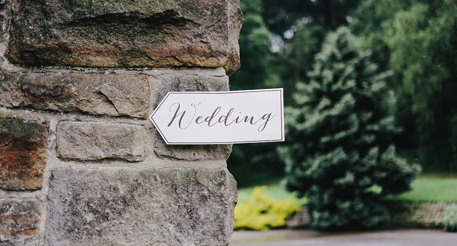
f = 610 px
> how long the wedding sign at (220, 117) is?
About 0.29 m
> How much does the weathered stone block at (100, 141) measure along its longest side?
About 0.19 m
> Estimate, in the real 3D scene, the distance from the weathered stone block at (100, 141) to the wedding sign at (220, 117).
About 0.26 m
